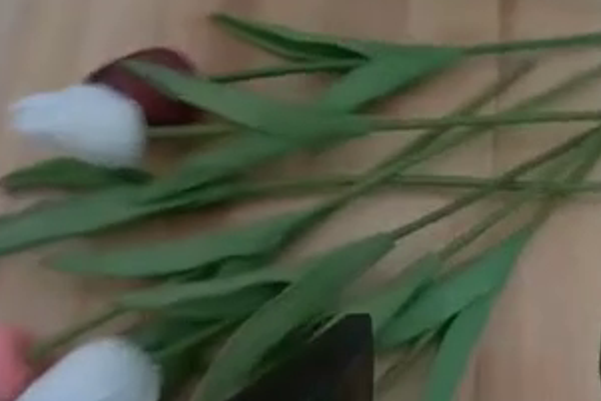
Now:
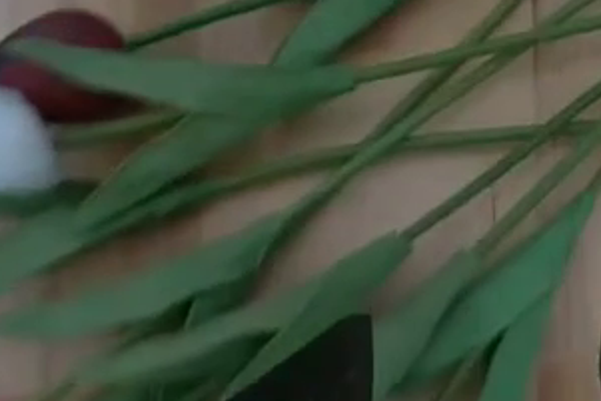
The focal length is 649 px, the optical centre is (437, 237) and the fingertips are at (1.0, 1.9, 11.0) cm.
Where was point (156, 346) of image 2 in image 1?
[190, 286]
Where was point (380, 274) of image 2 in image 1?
[369, 260]
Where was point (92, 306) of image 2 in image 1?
[139, 257]
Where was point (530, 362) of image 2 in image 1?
[471, 340]
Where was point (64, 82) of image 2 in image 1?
[160, 93]
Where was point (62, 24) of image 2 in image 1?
[163, 57]
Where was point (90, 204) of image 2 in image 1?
[154, 184]
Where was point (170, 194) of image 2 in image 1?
[214, 187]
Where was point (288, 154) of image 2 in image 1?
[306, 175]
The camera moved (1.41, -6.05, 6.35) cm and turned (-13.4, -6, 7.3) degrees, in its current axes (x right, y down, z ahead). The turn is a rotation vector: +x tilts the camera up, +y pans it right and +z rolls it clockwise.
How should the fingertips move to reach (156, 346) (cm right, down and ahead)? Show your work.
Same point in image 1: (190, 286)
Lens distortion: small
Corrected for the turn = (190, 286) rotated by (13.4, 6, -7.3) degrees = (263, 161)
Parallax in y = 161 - 346 = -185 px
Pixels from centre = 161 - 237 = -76 px
Depth = (focal length * move down - pixels from centre * move ahead) / parallax = (649 * (-6.05) - (-76) * 6.35) / (-185) = (-3926.45 - (-482.6)) / (-185) = -3443.85 / (-185) = 18.6 cm
Right of the camera = (x - centre x) * depth / focal length = (156 - 437) * 18.6 / 649 = -8.1 cm
Down from the camera = (y - centre y) * depth / focal length = (346 - 237) * 18.6 / 649 = 3.1 cm
From the fingertips = (right, down, depth) - fingertips = (-8.1, 3.1, 18.6) - (1.0, 1.9, 11.0) = (-9.1, 1.2, 7.6) cm
Would closing now pinch that exact spot? no
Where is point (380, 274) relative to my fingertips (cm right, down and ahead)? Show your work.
Same point in image 1: (369, 260)
Lens distortion: small
Corrected for the turn = (369, 260) rotated by (13.4, 6, -7.3) degrees = (430, 111)
Parallax in y = 111 - 274 = -163 px
Pixels from centre = 111 - 237 = -126 px
Depth = (focal length * move down - pixels from centre * move ahead) / parallax = (649 * (-6.05) - (-126) * 6.35) / (-163) = (-3926.45 - (-800.1)) / (-163) = -3126.35 / (-163) = 19.2 cm
Right of the camera = (x - centre x) * depth / focal length = (380 - 437) * 19.2 / 649 = -1.7 cm
Down from the camera = (y - centre y) * depth / focal length = (274 - 237) * 19.2 / 649 = 1.1 cm
From the fingertips = (right, down, depth) - fingertips = (-1.7, 1.1, 19.2) - (1.0, 1.9, 11.0) = (-2.7, -0.8, 8.2) cm
Would closing now pinch that exact spot? no
